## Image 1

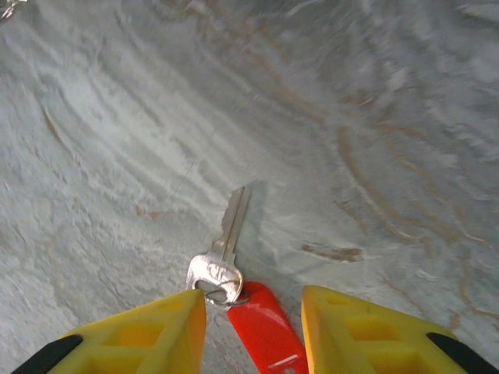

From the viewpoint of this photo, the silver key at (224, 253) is 5.1in away.
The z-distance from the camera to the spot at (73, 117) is 5.5in.
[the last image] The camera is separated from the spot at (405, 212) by 4.6in.
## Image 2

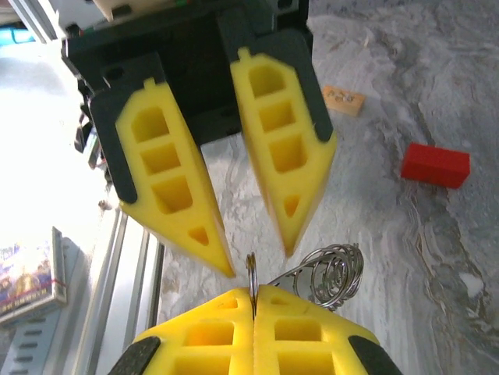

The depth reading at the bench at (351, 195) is 13.4in.
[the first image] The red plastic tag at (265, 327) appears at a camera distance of 5.0in.
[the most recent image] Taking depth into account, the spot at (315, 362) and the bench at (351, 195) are 11.8in apart.
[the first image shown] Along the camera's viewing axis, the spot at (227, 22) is 4.9in out.
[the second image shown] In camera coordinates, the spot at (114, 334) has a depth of 11.0in.
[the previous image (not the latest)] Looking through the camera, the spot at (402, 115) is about 4.6in away.
